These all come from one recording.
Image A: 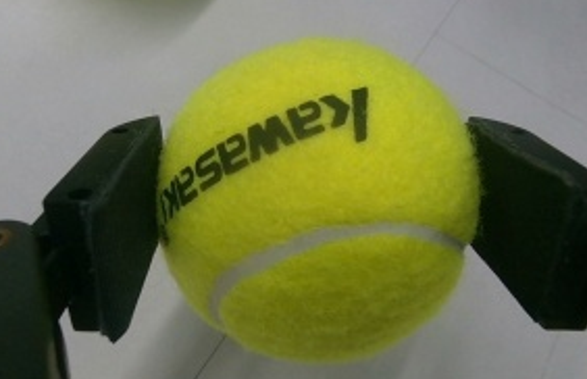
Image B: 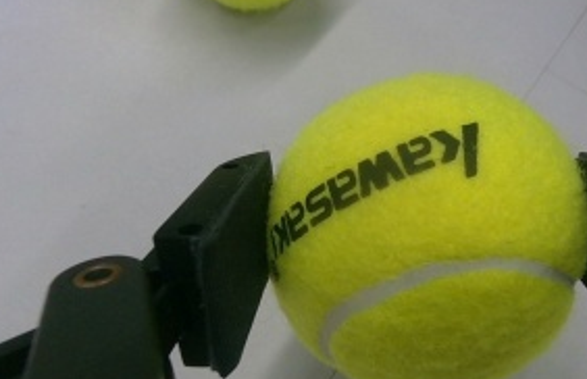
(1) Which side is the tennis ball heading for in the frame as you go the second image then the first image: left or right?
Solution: Left.
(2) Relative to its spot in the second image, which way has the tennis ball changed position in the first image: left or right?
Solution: Left.
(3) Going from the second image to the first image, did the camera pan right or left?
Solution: Right.
